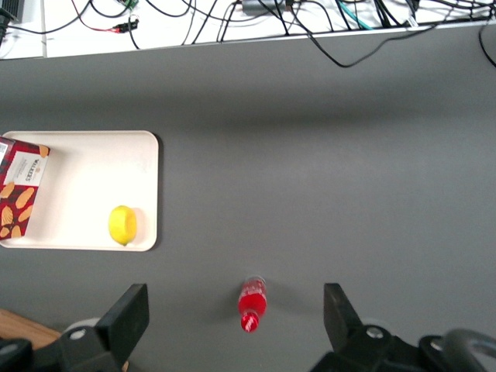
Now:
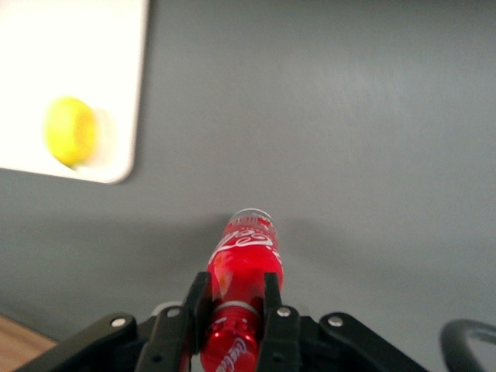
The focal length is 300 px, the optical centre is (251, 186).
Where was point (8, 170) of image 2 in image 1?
[87, 250]
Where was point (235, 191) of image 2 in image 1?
[219, 246]
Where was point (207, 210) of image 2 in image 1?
[204, 260]
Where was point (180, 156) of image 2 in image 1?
[185, 230]
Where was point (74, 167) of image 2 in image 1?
[124, 244]
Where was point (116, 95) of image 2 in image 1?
[146, 200]
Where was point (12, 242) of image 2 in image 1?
[91, 294]
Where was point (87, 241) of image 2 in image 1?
[135, 288]
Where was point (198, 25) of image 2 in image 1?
[187, 155]
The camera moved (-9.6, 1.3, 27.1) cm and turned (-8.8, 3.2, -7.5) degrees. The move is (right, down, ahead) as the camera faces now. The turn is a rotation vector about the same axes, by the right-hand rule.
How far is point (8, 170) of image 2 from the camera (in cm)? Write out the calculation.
Same point in image 1: (87, 250)
Lens distortion: small
With the camera's turn undone = (87, 250) rotated by (8.8, -3.2, 7.5) degrees = (63, 181)
Shift in x = 63 − 8 = 55 px
Pixels from centre = 63 − 251 = -188 px
Depth = (focal length × move right − pixels from centre × move ahead) / shift = (300 × (-9.6) − (-188) × 27.1) / 55 = (-2880 − (-5094.8)) / 55 = 2214.8 / 55 = 40.3 cm
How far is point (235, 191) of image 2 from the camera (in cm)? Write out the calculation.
Same point in image 1: (219, 246)
Lens distortion: small
With the camera's turn undone = (219, 246) rotated by (8.8, -3.2, 7.5) degrees = (198, 194)
Shift in x = 198 − 235 = -37 px
Pixels from centre = 198 − 251 = -53 px
Depth = (focal length × move right − pixels from centre × move ahead) / shift = (300 × (-9.6) − (-53) × 27.1) / (-37) = (-2880 − (-1436.3)) / (-37) = -1443.7 / (-37) = 39.0 cm
